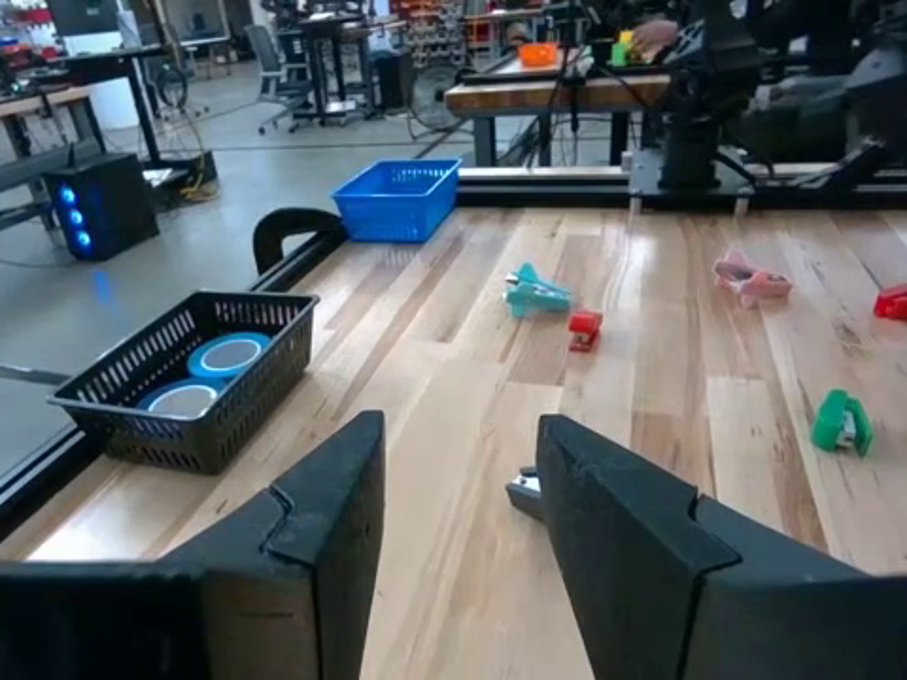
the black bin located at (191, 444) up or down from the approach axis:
Down.
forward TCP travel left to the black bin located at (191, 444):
8.4in.
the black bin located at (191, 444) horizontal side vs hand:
Left.
